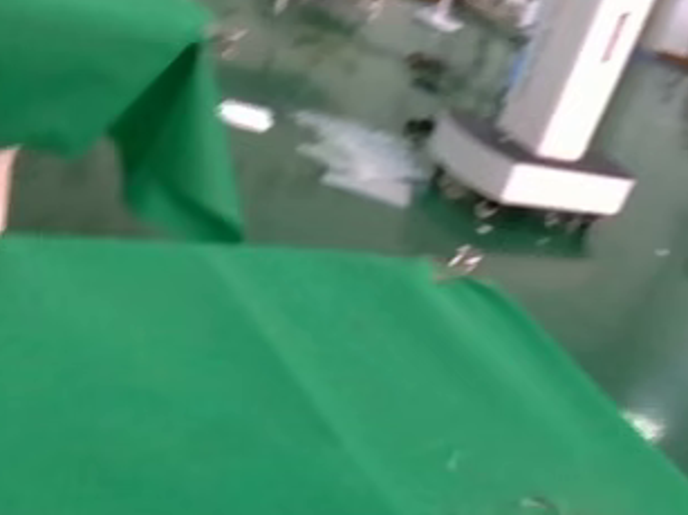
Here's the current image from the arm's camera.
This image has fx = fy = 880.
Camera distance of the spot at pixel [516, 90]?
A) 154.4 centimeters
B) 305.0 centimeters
B)
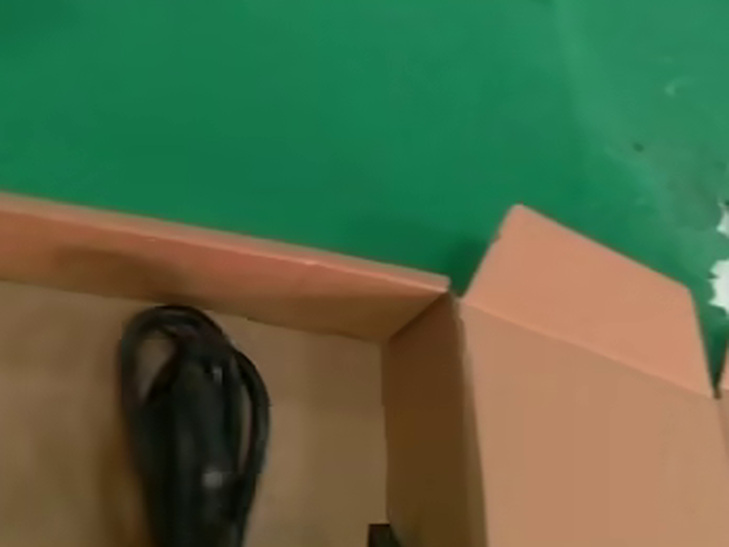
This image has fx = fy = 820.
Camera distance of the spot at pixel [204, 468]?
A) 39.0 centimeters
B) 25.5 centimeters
B)
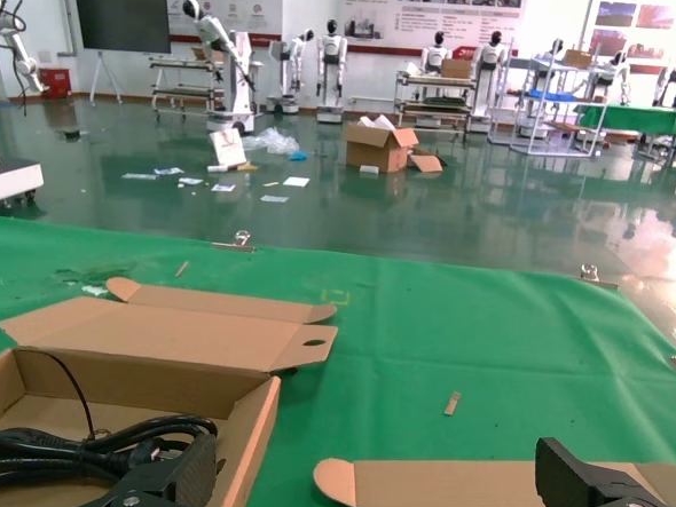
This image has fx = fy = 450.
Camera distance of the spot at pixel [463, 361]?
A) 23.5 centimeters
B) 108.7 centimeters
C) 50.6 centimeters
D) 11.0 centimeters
C)
